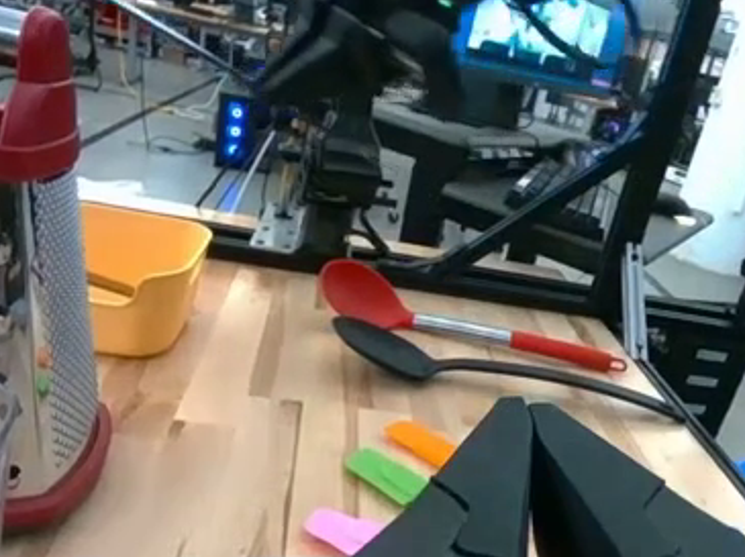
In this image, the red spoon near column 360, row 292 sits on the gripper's left.
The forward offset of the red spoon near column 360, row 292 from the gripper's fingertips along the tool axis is 41 centimeters.
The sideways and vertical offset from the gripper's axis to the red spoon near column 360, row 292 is 10 centimeters to the left and 11 centimeters down.
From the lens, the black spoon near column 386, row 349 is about 49 centimeters away.
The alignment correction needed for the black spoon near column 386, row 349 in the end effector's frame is 7 centimeters to the left and 14 centimeters down.
